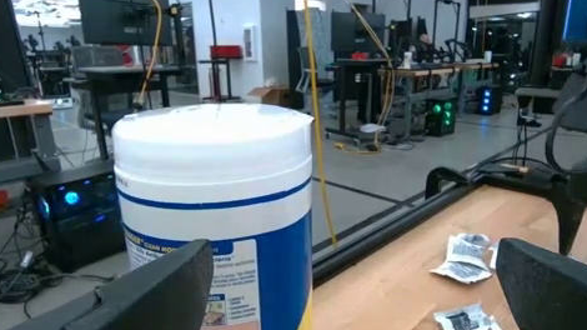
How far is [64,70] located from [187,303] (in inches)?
182.74

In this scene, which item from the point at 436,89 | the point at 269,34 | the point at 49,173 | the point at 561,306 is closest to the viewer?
the point at 561,306

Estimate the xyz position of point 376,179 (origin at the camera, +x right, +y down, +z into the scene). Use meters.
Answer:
(0.699, 0.122, 3.364)

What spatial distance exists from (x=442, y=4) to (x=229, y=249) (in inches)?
243.41

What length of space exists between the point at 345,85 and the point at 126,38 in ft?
9.23

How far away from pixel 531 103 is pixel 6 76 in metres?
2.85

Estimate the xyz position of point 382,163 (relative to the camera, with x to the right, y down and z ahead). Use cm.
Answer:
(85.3, -1.6, 381.9)

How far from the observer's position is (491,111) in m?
5.52

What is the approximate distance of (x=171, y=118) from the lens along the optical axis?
0.704ft

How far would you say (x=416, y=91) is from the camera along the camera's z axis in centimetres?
494.9

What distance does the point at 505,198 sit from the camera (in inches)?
26.56

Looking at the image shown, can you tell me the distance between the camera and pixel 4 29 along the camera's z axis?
2643 mm

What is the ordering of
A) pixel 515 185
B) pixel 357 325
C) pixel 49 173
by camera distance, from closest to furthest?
pixel 357 325 < pixel 515 185 < pixel 49 173

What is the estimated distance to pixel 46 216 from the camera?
196.3cm

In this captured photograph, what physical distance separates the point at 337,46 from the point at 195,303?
4.43m

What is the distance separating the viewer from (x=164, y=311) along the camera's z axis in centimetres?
8.1

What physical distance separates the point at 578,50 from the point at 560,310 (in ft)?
4.02

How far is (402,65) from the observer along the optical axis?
453.2 cm

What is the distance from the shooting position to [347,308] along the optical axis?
15.44 inches

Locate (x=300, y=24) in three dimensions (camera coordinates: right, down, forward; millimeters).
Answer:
(108, -2032, 5948)

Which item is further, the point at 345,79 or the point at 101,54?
the point at 345,79

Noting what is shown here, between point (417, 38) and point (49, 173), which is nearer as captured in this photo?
point (49, 173)

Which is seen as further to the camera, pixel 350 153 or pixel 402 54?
pixel 402 54
